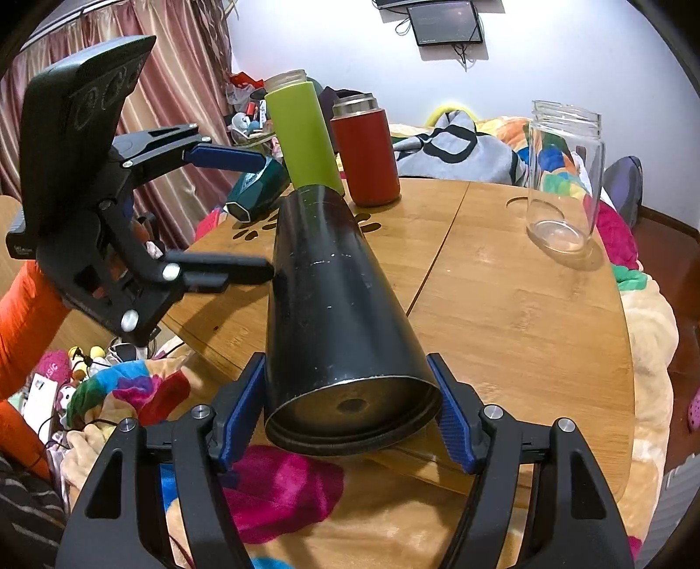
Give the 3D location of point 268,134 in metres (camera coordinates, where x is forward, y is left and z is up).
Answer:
(1.585, 0.513, 1.075)

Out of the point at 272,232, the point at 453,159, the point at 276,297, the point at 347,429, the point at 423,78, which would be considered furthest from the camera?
the point at 423,78

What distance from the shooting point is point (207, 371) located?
265mm

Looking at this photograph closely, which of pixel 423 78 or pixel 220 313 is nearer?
pixel 220 313

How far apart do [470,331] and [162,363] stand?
1.651 ft

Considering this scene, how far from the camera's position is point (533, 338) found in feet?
0.423

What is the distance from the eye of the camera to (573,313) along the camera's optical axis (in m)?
0.130

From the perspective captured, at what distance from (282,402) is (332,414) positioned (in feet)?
0.067

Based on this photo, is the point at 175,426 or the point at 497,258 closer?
the point at 175,426

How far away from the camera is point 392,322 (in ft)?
0.295

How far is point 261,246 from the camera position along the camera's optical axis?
0.294 m

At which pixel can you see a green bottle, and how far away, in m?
(306, 140), 0.284 m

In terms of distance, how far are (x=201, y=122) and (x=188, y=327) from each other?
2.046 m

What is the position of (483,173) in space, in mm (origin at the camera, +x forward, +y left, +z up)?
(413, -255, 215)

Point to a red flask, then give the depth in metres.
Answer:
[365,156], 0.258 metres

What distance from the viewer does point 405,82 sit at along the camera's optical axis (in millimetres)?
1335

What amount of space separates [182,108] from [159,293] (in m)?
2.072

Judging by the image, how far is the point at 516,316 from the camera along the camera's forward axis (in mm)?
143

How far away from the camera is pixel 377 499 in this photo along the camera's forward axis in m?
0.129

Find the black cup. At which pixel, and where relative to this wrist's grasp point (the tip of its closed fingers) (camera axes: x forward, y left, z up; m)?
[333, 298], offset (-0.034, 0.005, 0.034)

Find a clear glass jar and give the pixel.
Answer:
[565,175]
